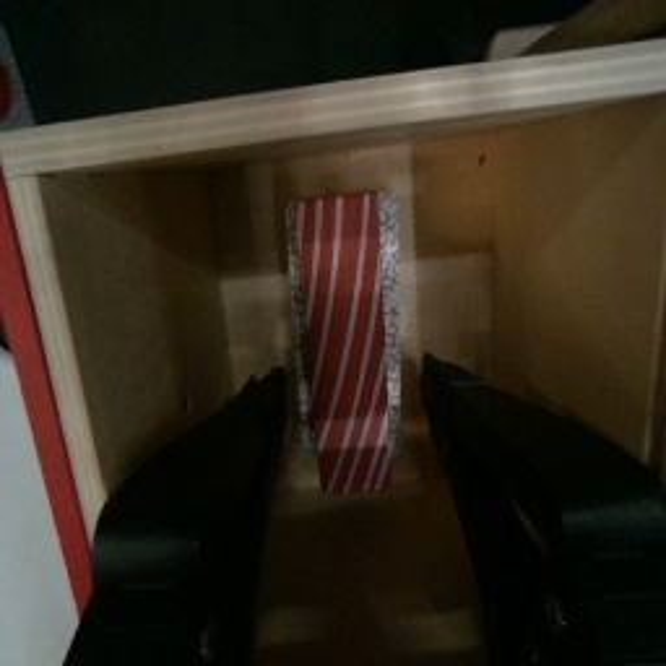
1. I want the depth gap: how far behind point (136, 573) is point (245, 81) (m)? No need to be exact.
0.09
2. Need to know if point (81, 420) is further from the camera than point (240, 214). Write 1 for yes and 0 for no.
0
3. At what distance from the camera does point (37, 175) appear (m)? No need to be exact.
0.07
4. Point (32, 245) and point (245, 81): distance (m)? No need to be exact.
0.11
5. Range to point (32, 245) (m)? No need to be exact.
0.07
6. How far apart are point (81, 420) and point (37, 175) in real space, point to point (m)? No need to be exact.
0.03
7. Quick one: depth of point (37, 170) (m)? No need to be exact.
0.07
